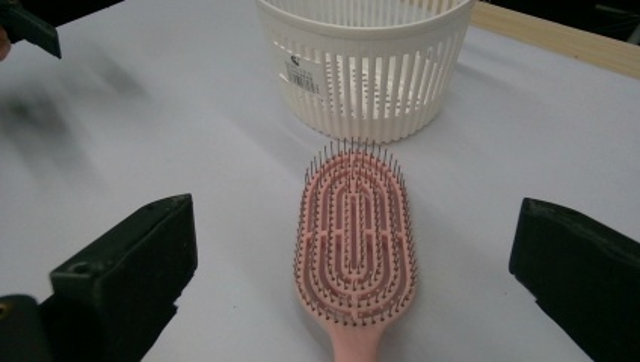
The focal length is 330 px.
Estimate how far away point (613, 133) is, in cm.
24.6
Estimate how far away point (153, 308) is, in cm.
6.7
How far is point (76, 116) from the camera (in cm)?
32.6
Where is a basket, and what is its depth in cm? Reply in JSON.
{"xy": [366, 52], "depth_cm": 19.0}
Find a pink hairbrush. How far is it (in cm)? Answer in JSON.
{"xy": [353, 264], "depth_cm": 19.2}
